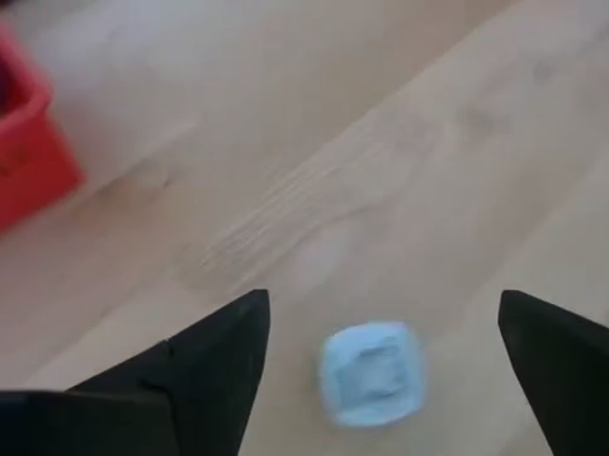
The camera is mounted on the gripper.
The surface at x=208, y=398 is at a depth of 0.073 m.
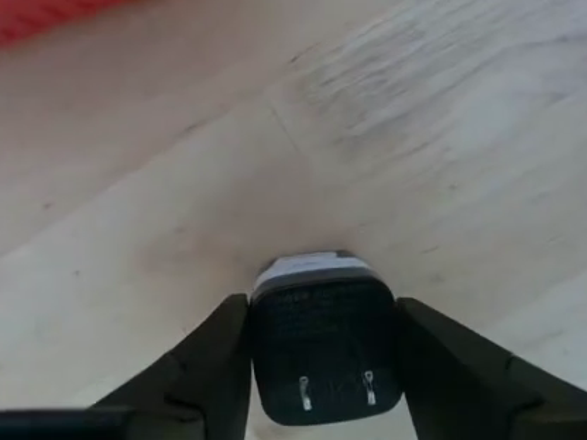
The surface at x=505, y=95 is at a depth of 0.127 m.
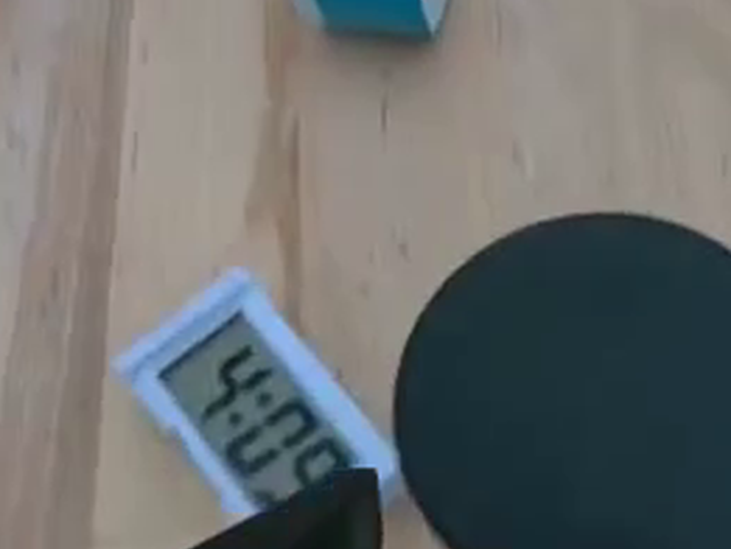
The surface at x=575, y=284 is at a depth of 0.112 m.
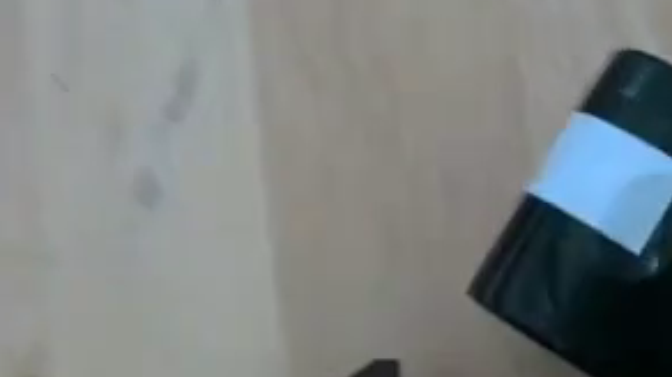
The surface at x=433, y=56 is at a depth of 0.129 m.
